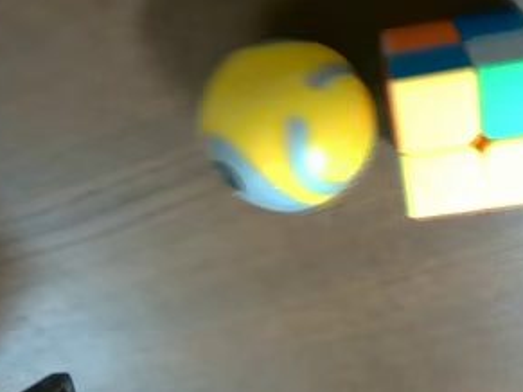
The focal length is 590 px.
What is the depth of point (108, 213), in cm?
25.8
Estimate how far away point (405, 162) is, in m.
0.18
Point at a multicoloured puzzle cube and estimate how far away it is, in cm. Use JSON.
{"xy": [475, 87], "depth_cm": 16.5}
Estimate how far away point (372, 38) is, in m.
0.21
